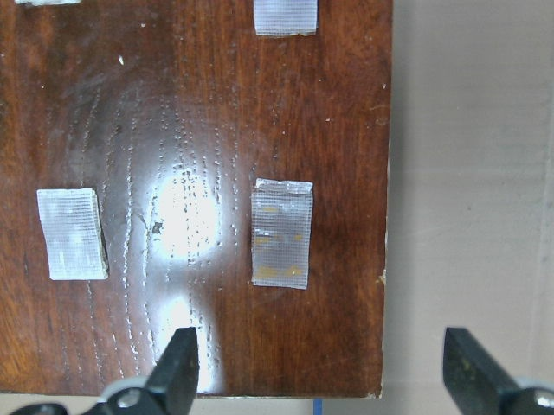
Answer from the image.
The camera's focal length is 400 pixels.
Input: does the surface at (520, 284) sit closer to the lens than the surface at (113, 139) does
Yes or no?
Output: No.
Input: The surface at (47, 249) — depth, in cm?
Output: 22.6 cm.
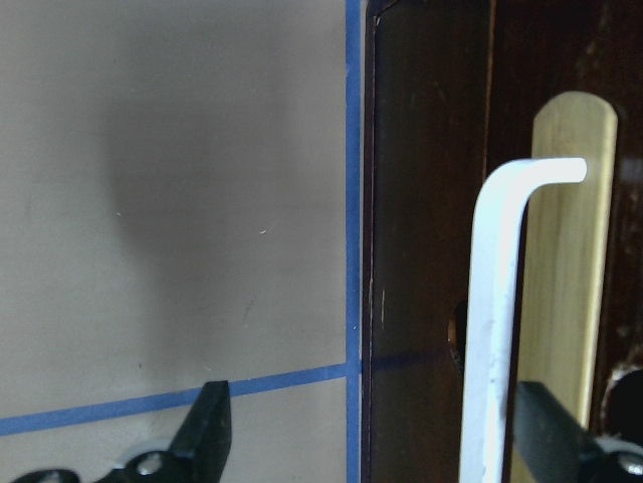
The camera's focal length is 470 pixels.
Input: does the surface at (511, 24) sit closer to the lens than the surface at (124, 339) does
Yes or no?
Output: Yes.
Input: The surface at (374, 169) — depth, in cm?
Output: 28.1 cm.
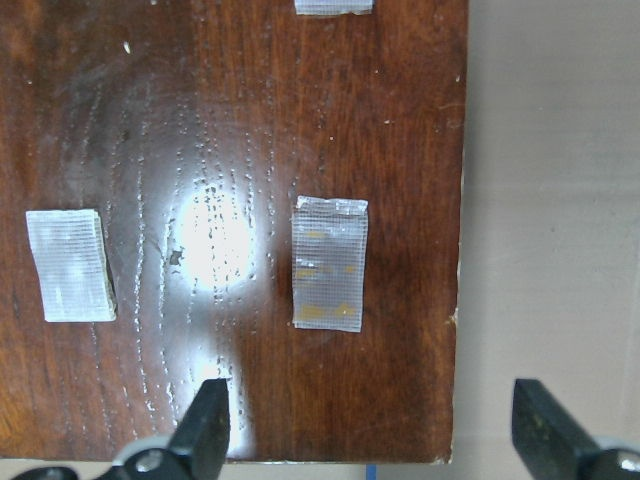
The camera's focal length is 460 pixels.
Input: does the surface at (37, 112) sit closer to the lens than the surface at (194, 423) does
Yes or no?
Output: No.
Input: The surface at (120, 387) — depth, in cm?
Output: 22.5 cm.
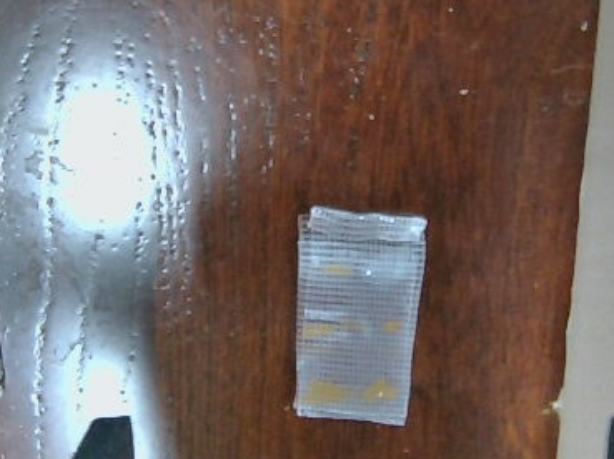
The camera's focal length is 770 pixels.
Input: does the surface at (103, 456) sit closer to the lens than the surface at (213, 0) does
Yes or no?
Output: Yes.
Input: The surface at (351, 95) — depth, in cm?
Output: 19.8 cm.
